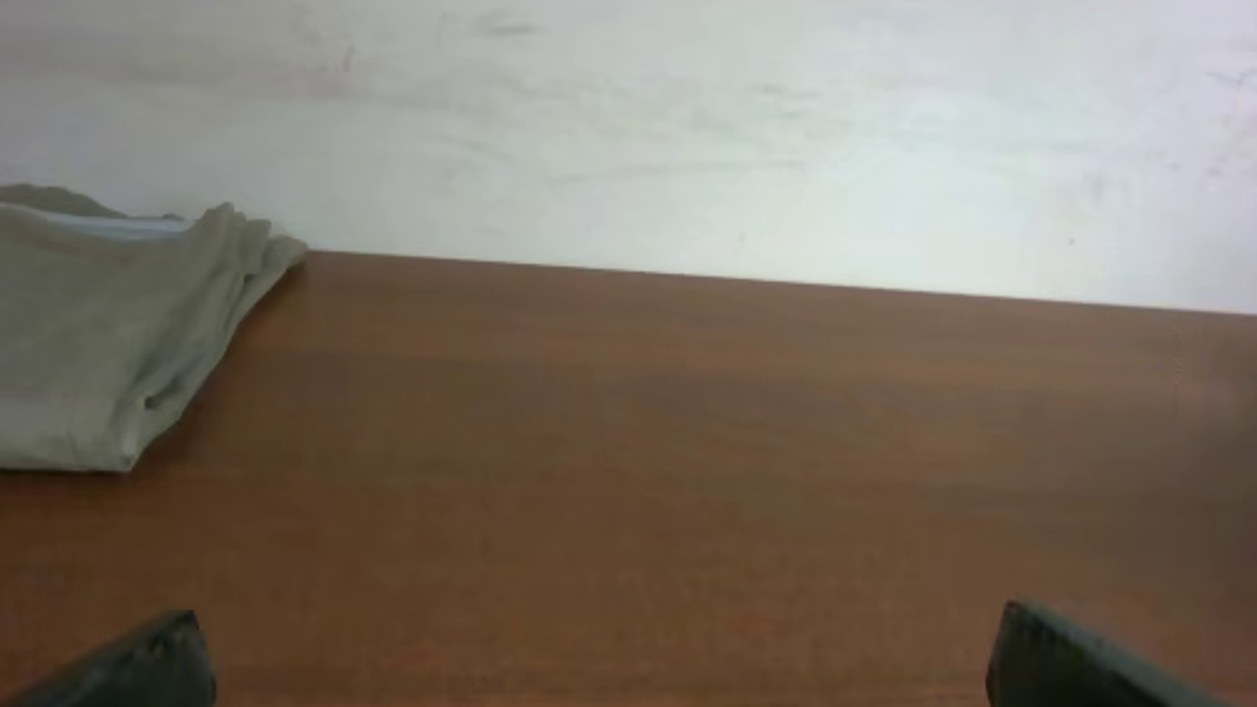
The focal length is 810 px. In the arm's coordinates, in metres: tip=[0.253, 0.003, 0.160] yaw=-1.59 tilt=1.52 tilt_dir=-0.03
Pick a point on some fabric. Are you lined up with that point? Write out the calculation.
Fabric: at (26, 314)
Going straight down, the gripper lands: below the image
Error right in the image ≈ -0.292 m
Error up in the image ≈ 0.311 m
Image right, in the arm's axes = (cos(yaw), sin(yaw)) = (cos(-1.59), sin(-1.59)) = (-0.019, -1.000)
Image up, in the arm's axes = (-sin(yaw), cos(yaw)) = (1.000, -0.019)
Move = error right · image right + error up · image up = -0.292 · (-0.019, -1.000) + 0.311 · (1.000, -0.019) = (0.317, 0.286) m
Target = tip + move = (0.253, 0.003) + (0.317, 0.286) = (0.570, 0.289) m
Distance to move = √(0.317² + 0.286²) = 0.427 m
Lined up (within 0.02 m)? 0.427 ≥ 0.02, so no
